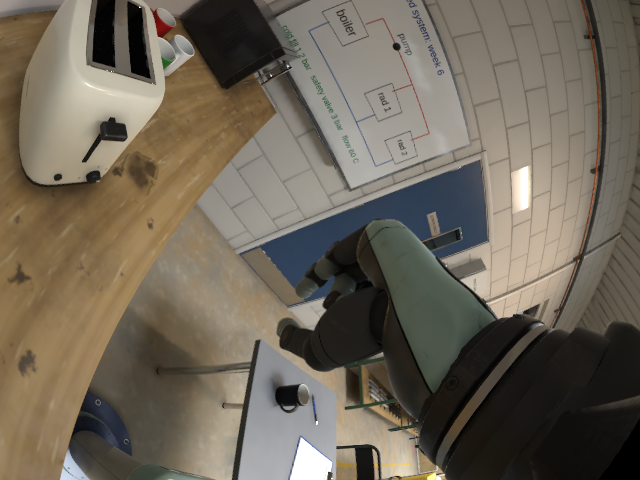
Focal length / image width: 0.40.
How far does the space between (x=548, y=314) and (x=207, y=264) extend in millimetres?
4476

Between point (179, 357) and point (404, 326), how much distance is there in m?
1.514

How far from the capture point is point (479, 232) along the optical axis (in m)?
1.863

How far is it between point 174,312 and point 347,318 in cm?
151.3

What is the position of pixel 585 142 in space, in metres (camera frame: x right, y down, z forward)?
(2.222, -0.816, 1.229)

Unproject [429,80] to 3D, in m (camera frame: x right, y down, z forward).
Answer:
(0.626, -0.912, 1.194)

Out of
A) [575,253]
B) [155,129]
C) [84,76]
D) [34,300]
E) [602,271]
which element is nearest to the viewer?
[84,76]

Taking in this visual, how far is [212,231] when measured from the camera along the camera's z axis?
186.9 centimetres

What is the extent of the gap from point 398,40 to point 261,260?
73.71 inches

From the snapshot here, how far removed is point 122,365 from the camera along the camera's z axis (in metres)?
0.859

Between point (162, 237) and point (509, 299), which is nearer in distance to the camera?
point (162, 237)

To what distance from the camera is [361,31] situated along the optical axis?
3.456ft

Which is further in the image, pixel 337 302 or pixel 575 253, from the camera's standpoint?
pixel 575 253

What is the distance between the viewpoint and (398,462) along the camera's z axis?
12.909ft

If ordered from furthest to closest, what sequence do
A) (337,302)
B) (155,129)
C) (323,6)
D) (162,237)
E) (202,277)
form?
(202,277) → (323,6) → (155,129) → (162,237) → (337,302)

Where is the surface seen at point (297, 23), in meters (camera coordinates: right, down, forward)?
(-0.119, -1.149, 1.035)

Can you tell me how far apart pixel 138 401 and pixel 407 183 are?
6.543 feet

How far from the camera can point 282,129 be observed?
1.446m

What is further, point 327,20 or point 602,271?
point 602,271

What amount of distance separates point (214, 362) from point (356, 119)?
5.613 feet

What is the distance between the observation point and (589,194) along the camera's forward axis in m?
1.508

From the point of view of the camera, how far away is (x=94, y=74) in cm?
14.5

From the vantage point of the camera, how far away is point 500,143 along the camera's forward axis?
138.9 cm
